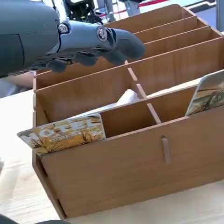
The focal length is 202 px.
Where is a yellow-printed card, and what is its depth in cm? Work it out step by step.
Pixel: (62, 134)
Opposite edges: (26, 143), (103, 125)
Apparent size = √((103 - 26)² + (143 - 125)²) = 79 px
True size ≈ 4.9 cm
Depth = focal length · true size / apparent size = 202 · 4.9 / 79 = 12.5 cm
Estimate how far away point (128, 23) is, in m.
0.241
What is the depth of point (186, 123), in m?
0.130
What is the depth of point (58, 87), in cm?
18.7
